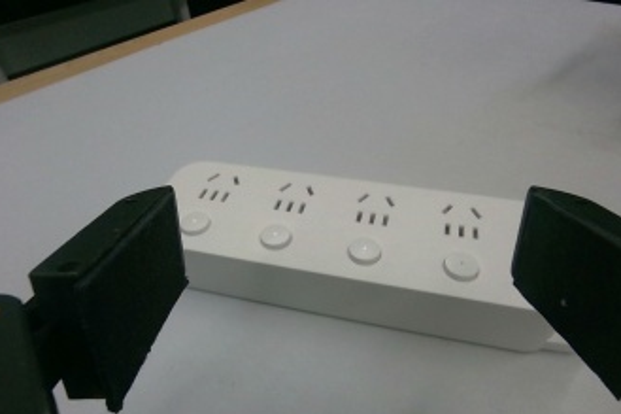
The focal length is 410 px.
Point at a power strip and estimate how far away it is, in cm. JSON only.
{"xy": [361, 250], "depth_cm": 18.3}
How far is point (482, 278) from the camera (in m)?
0.172
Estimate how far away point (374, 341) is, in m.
0.187
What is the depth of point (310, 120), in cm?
33.1
